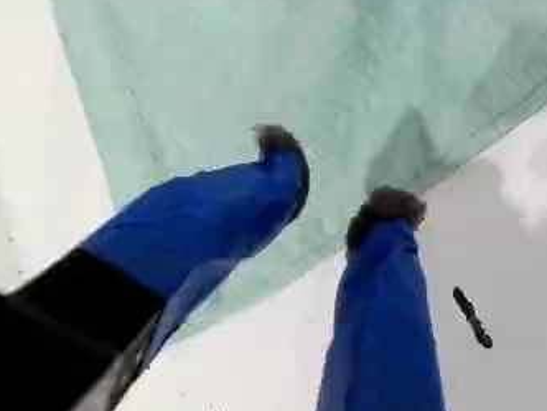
1. Check whether the distance from the camera to the surface at 544,119 exceeds 10in. Reply YES or NO.
NO
2. The surface at 343,182 — depth?
The scene depth at the surface at 343,182 is 7.4in.
3. distance the surface at 224,352 and the surface at 504,164
The 3D distance between the surface at 224,352 and the surface at 504,164 comes to 3.8in.
4. What's the range from the camera to the surface at 504,164?
Judging by eye, the surface at 504,164 is 6.4in from the camera.
5. Which is nearer to us in this shot, the surface at 529,363 or the surface at 224,352?
Comparing the surface at 529,363 with the surface at 224,352, the nearer to the camera is the surface at 529,363.
6. Compare the depth of the surface at 305,373 and the surface at 468,134; which is closer to the camera?
Of the surface at 305,373 and the surface at 468,134, the lower depth value goes to the surface at 468,134.
7. Checking: how far is the surface at 529,363 from the surface at 305,373?
A straight line from the surface at 529,363 to the surface at 305,373 would be 2.4in long.
